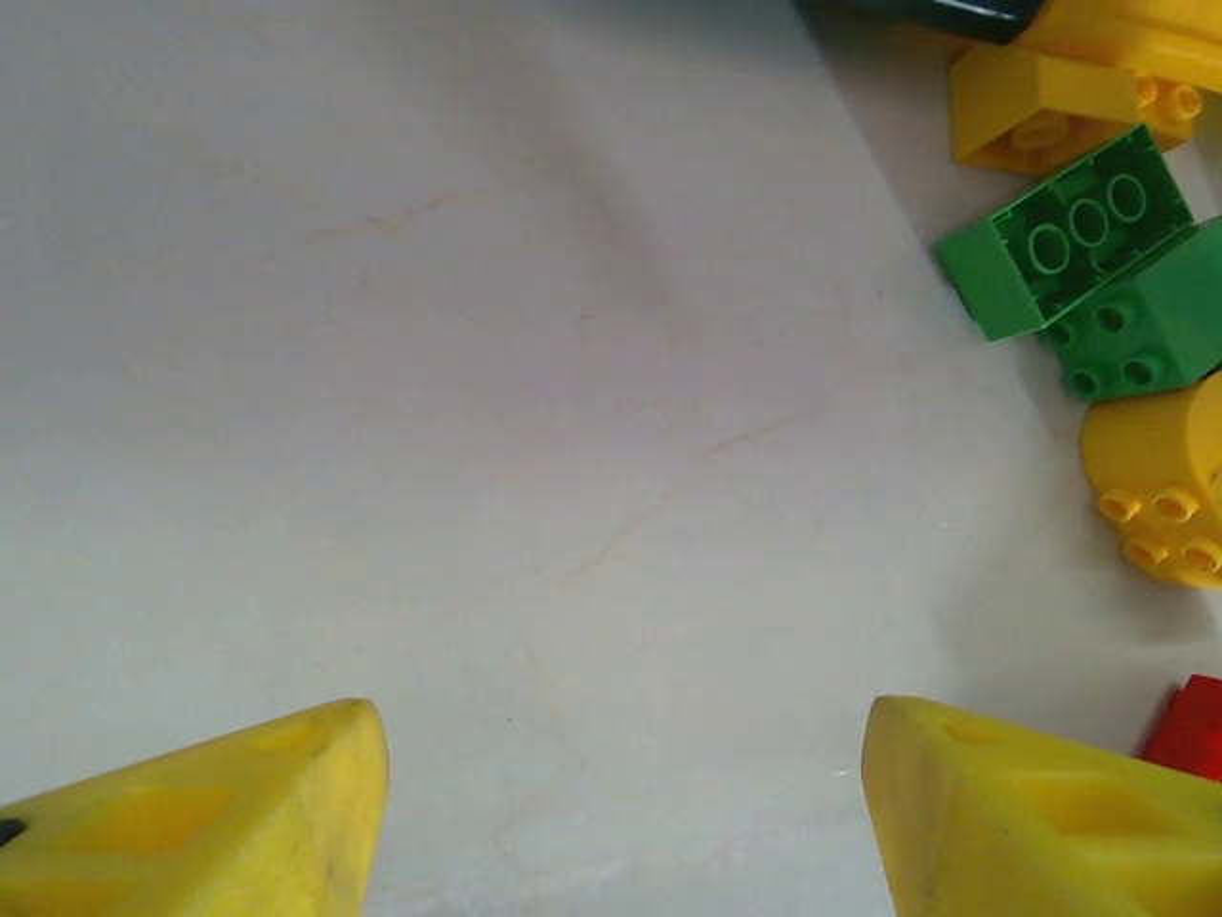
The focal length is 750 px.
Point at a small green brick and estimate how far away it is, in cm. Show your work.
Pixel: (1104, 214)
Edges: (965, 300), (1171, 180)
Span in pixels = sqrt((1171 - 965)**2 + (300 - 180)**2) = 238 px
True span ~ 6.7 cm
Distance from the camera = focal length * true span / span in pixels = 750 * 6.7 / 238 = 21.1 cm
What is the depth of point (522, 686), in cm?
16.7
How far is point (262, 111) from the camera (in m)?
0.161
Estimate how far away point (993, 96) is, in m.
0.196
